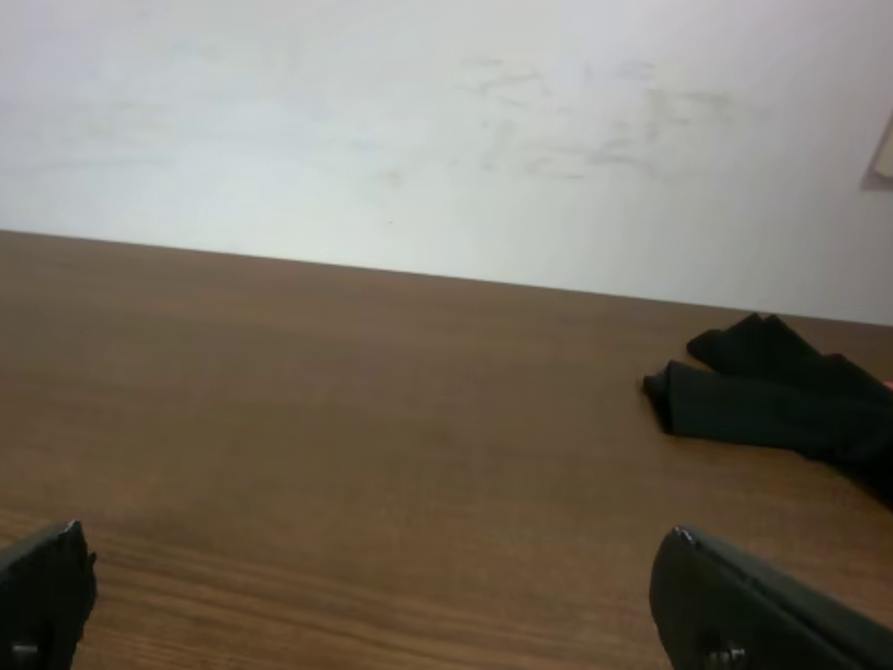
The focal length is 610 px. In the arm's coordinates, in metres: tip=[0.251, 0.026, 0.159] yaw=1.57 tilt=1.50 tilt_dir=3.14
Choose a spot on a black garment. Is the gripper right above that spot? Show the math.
Black garment: at (789, 399)
Spot straight below the gripper: below the picture
Error right in the picture ≈ 0.291 m
Error up in the picture ≈ 0.274 m
Picture right, in the arm's axes = (cos(yaw), sin(yaw)) = (cos(1.57), sin(1.57)) = (0.001, 1.000)
Picture up, in the arm's axes = (-sin(yaw), cos(yaw)) = (-1.000, 0.001)
Move = error right · picture right + error up · picture up = 0.291 · (0.001, 1.000) + 0.274 · (-1.000, 0.001) = (-0.274, 0.291) m
Target = tip + move = (0.251, 0.026) + (-0.274, 0.291) = (-0.023, 0.317) m
Distance to move = √((-0.274)² + 0.291²) = 0.400 m
Lined up (within 0.02 m)? 0.400 ≥ 0.02, so no
